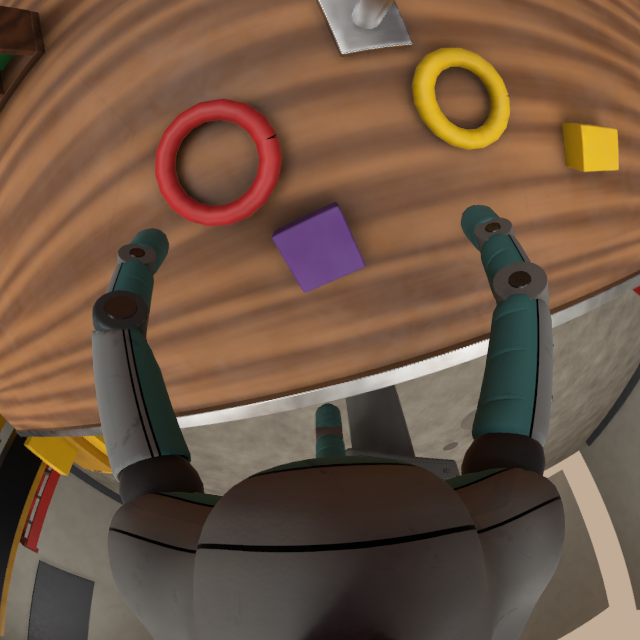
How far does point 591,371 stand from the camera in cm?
185.9

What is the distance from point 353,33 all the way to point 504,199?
0.201m

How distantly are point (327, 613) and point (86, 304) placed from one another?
0.380m

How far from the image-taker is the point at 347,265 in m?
0.231

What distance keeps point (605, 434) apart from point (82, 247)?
651.9 centimetres

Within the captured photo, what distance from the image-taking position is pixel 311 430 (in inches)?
74.83

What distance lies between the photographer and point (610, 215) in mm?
204

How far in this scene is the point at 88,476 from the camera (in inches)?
119.67

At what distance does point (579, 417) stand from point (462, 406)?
8.994 feet

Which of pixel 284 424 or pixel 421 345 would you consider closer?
pixel 421 345

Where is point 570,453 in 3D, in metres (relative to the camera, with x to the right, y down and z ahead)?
(5.227, 2.785, 3.585)

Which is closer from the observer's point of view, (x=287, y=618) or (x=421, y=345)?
(x=287, y=618)

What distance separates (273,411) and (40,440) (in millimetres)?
2822

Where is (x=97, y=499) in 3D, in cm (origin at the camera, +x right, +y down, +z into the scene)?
(-395.1, 318.8, 302.2)

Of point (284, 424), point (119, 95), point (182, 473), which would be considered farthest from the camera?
point (284, 424)

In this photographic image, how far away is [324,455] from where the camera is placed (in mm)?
170

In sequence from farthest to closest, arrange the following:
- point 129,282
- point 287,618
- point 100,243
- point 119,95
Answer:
1. point 100,243
2. point 119,95
3. point 129,282
4. point 287,618

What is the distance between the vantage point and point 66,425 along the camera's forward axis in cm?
43.8

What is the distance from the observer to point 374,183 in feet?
0.678

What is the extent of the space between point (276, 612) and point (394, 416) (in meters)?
0.765

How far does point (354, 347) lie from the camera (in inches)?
12.17

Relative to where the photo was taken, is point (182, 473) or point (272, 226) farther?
point (272, 226)

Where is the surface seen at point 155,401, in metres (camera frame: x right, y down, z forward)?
(-0.045, 0.022, 0.064)
